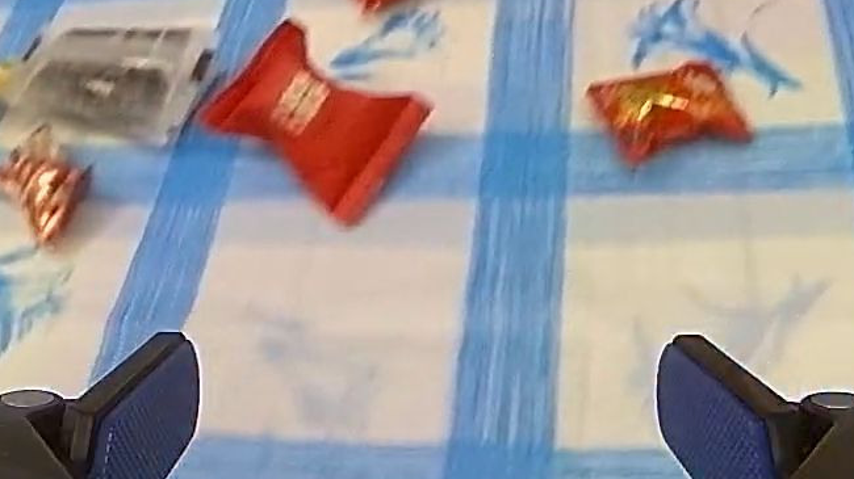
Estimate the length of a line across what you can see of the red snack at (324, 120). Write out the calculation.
Actual span ≈ 6.3 cm
Edges: (246, 64), (392, 168)
Span in pixels = √((392 − 246)² + (168 − 64)²) = 179 px
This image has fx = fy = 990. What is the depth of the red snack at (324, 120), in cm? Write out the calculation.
Depth = focal length × actual span / span in pixels = 990 × 6.3 / 179 = 34.8 cm
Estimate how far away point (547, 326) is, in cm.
28.0
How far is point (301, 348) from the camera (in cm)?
29.0
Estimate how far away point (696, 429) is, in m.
0.113
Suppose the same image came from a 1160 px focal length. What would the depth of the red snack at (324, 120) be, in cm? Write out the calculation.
Depth = focal length × actual span / span in pixels = 1160 × 6.3 / 179 = 40.8 cm
